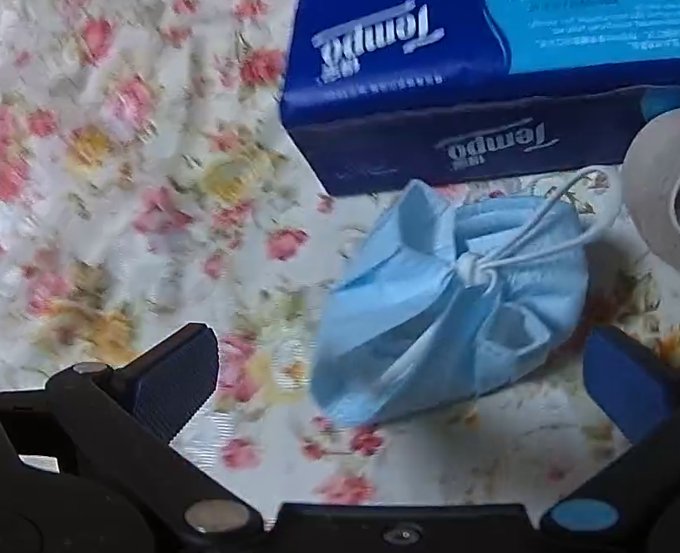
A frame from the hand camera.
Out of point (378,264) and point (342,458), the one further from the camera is point (342,458).
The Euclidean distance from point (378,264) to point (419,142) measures five centimetres.
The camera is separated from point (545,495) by eighteen centimetres.
